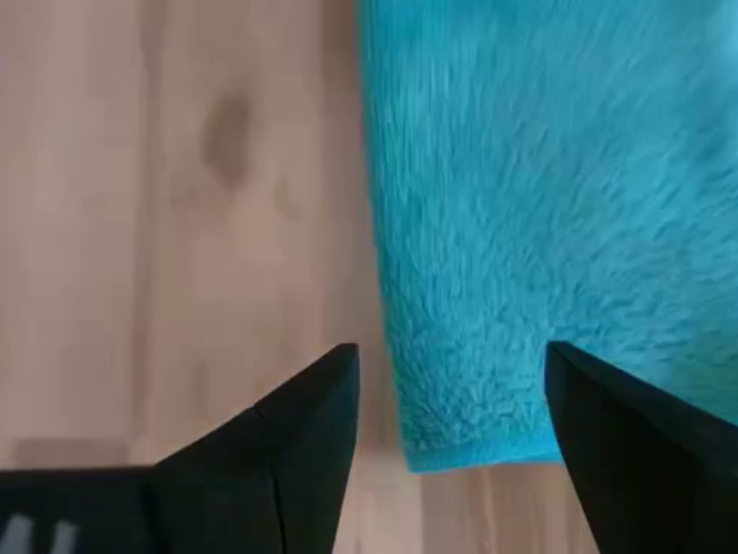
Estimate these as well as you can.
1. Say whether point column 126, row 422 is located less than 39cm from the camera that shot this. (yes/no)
Yes
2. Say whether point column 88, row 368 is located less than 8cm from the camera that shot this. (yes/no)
No
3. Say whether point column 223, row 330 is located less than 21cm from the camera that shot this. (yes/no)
Yes
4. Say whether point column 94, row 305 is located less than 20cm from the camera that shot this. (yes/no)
Yes
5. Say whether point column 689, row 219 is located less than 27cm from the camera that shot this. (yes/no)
Yes
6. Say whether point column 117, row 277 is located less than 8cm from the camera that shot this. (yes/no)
No
